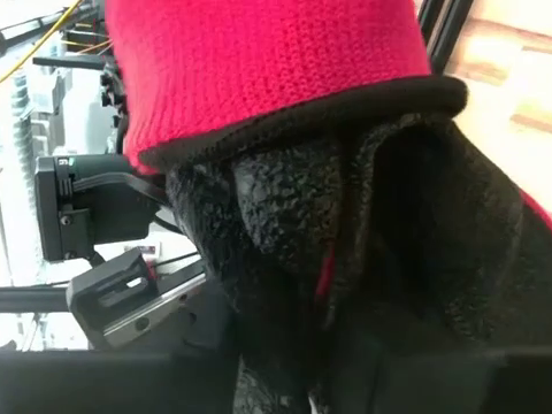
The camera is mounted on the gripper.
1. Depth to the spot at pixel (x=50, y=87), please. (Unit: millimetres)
approximately 4535 mm
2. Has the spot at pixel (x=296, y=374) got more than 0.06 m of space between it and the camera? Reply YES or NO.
YES
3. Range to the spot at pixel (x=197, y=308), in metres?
approximately 0.071 m
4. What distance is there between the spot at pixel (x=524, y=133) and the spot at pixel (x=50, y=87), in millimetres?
approximately 5405 mm
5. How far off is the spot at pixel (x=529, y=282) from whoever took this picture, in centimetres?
approximately 9.8 cm
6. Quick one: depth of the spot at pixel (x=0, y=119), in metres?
approximately 3.519 m
